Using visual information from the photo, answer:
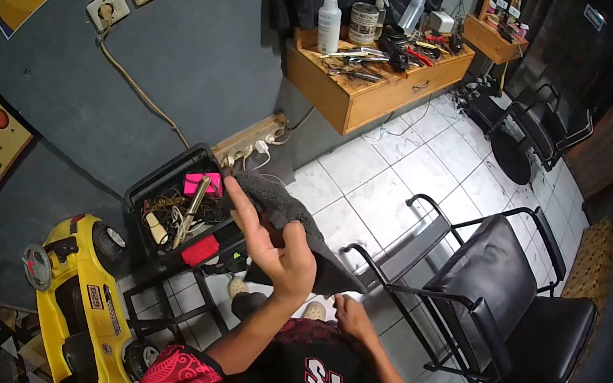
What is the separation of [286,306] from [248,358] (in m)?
0.12

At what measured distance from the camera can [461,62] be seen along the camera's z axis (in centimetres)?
77.9

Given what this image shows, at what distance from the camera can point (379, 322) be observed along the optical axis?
1170 mm

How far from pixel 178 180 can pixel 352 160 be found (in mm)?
1096

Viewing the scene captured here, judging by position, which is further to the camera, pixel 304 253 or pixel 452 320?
pixel 452 320

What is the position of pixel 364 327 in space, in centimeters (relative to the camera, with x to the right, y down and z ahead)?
(11.3, 25.3, 40.5)

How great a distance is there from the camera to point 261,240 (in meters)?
0.24

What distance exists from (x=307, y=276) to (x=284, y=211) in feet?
0.23

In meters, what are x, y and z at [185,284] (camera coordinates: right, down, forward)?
(-0.698, 0.540, 1.242)

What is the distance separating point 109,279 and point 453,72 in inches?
60.24

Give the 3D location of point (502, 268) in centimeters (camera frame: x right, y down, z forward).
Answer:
(78.0, 28.8, 70.9)

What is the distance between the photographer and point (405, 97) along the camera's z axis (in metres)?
0.79

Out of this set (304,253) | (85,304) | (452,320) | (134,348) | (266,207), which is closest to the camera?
(304,253)

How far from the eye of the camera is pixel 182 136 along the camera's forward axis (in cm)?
72.7

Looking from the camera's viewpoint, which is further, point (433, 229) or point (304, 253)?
point (433, 229)

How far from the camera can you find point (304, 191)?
1506 millimetres

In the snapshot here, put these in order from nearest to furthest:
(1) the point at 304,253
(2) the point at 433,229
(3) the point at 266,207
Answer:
(1) the point at 304,253 → (3) the point at 266,207 → (2) the point at 433,229

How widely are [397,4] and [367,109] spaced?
0.48 meters

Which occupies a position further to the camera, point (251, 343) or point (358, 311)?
point (358, 311)

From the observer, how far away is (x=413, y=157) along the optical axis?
1.60m

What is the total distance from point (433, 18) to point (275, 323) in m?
1.23

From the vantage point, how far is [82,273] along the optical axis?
47.5cm

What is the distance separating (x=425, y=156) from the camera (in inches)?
62.78
